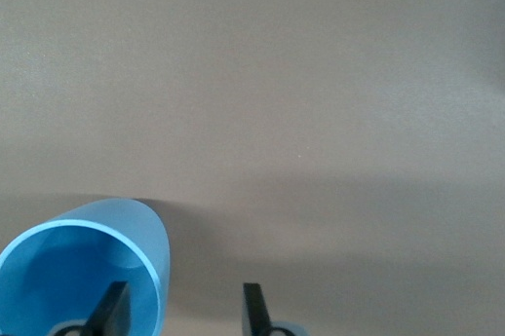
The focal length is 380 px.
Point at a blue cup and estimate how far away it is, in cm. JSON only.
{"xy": [51, 277], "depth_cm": 21.7}
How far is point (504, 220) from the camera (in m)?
0.267
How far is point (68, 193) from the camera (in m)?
0.267
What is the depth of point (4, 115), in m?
0.260
